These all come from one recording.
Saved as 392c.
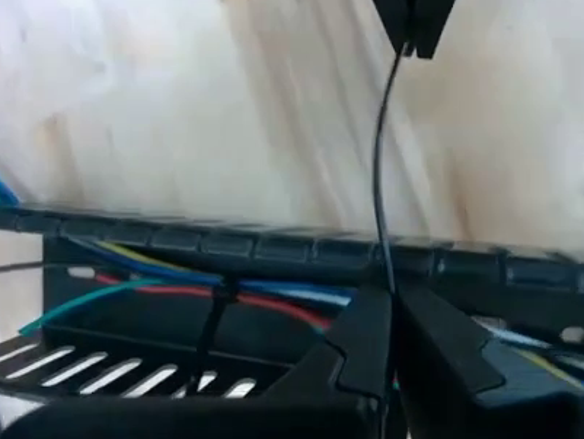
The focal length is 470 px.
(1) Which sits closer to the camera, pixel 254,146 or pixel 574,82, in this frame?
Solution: pixel 574,82
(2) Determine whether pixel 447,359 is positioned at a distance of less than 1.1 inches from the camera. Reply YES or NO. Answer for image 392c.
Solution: NO
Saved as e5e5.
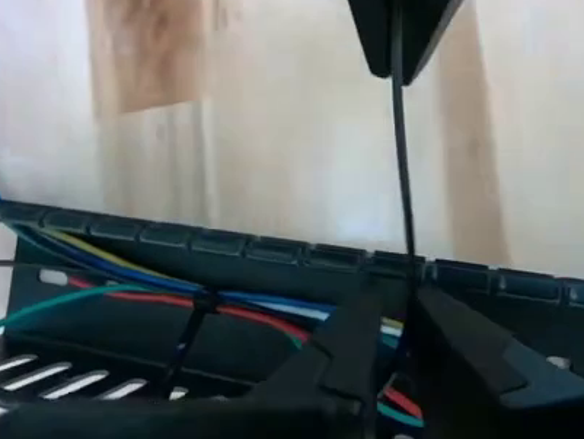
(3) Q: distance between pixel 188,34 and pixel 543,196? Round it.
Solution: approx. 5 inches
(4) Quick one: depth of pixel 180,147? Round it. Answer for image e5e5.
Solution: approx. 7 inches
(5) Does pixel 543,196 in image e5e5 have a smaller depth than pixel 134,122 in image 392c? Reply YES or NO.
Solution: YES
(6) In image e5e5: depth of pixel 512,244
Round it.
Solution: approx. 5 inches
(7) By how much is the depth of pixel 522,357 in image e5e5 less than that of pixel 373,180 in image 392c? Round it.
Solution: 3 inches
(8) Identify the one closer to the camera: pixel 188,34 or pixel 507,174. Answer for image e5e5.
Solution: pixel 507,174
